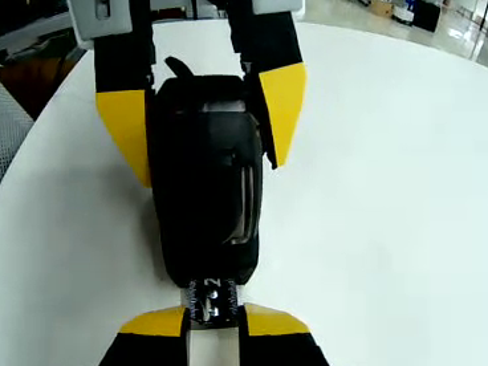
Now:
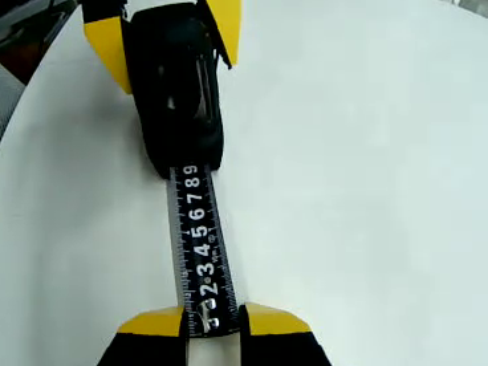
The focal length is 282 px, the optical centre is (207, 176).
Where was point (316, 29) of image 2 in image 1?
[357, 98]
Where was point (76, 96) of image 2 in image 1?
[89, 147]
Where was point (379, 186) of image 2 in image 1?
[411, 299]
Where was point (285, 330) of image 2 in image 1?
on the gripper
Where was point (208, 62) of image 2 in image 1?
[256, 171]
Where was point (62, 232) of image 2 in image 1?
[62, 318]
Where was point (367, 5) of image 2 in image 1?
[406, 69]
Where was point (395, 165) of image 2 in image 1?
[429, 272]
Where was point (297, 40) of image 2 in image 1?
[338, 111]
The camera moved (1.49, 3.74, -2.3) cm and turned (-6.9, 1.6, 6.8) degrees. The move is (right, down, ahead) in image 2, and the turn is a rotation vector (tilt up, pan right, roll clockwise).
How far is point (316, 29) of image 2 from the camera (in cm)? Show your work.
In image 1: (357, 98)
Lens distortion: too large to triangulate
Depth ~ 27.8 cm
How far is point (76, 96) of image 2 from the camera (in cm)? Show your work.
In image 1: (89, 147)
Lens distortion: too large to triangulate
Depth ~ 23.4 cm
